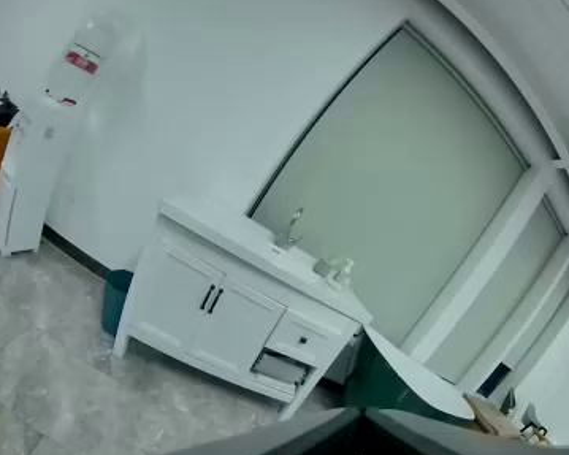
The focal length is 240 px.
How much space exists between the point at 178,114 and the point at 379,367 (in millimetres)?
1790

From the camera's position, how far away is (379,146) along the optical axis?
1.55 m

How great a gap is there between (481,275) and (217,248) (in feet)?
6.14

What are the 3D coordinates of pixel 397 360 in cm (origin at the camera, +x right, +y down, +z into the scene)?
(65.5, 79.4, 117.2)

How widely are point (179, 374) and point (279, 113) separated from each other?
1.50 m

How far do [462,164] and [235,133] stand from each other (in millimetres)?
1580

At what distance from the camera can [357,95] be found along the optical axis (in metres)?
1.52

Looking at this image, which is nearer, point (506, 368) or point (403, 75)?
point (403, 75)

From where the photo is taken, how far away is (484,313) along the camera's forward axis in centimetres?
163.3

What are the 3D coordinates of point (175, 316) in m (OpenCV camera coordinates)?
(-0.499, 0.362, 1.021)

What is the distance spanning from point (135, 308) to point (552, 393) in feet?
14.97

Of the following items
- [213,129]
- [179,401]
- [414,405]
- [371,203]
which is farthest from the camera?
[371,203]

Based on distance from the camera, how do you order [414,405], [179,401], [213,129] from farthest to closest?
[213,129]
[179,401]
[414,405]

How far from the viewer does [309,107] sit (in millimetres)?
1387

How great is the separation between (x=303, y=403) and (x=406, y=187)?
1.66 metres

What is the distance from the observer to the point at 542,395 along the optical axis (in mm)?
1442

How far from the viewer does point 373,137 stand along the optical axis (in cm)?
154.3

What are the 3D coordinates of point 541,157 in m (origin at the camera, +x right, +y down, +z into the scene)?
(2.033, -0.777, 1.324)

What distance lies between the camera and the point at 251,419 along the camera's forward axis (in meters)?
1.03

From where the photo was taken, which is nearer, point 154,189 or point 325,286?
point 325,286

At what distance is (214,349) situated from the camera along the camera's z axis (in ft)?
3.40

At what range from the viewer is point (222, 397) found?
43.37 inches

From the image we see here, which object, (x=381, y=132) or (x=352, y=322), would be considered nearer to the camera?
(x=352, y=322)
